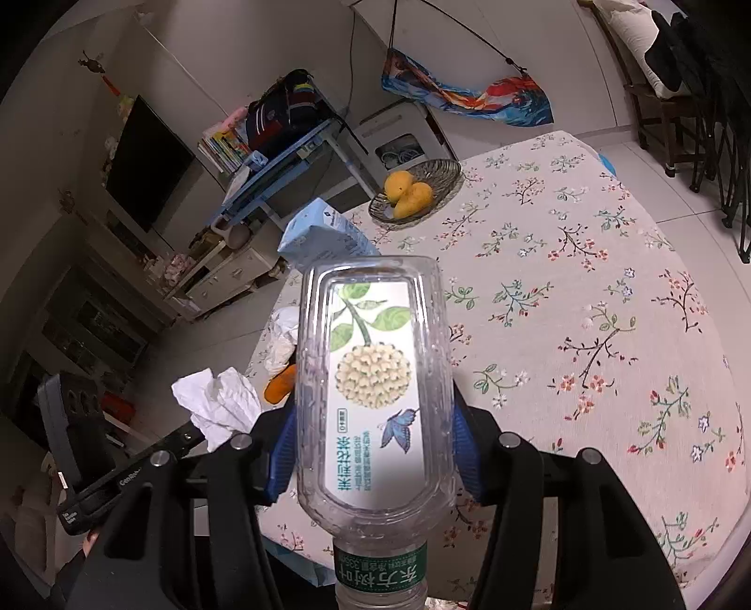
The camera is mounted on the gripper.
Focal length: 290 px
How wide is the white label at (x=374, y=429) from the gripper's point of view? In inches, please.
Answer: about 1.2in
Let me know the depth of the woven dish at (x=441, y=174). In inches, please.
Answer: about 15.3in
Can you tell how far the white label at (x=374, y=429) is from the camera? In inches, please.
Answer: about 3.4in
